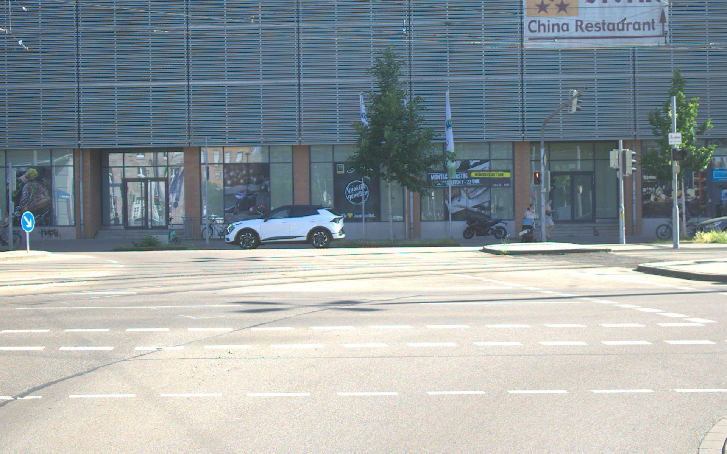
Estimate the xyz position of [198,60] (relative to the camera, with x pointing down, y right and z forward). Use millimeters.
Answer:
(-7795, -7887, 62776)

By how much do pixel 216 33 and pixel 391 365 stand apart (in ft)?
171

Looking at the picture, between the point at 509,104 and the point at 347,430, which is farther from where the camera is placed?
the point at 509,104

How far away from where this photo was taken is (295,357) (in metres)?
12.5

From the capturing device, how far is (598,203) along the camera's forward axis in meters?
64.8

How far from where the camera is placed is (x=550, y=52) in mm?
62101

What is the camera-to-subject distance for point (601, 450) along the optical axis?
825 centimetres

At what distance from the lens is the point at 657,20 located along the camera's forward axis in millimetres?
61843

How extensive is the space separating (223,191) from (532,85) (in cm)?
1585

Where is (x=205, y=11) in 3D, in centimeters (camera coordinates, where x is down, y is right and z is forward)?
(-1015, -751, 6284)

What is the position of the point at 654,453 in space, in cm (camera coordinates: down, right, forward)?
(146, 187, 826)

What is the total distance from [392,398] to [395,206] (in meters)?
52.9

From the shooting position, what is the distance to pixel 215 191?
6343 cm

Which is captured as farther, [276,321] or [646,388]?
[276,321]

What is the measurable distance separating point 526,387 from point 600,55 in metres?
53.0

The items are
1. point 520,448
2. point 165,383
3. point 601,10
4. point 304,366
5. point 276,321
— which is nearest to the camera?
point 520,448

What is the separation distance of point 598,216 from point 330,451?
190 ft

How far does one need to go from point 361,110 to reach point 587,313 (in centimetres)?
4608

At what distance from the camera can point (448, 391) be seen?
1057 centimetres

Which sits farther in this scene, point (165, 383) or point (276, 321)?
point (276, 321)

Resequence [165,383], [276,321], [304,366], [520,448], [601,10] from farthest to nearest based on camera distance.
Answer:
[601,10] → [276,321] → [304,366] → [165,383] → [520,448]

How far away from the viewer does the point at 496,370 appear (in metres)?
11.7

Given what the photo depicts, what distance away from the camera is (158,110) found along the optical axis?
206 ft
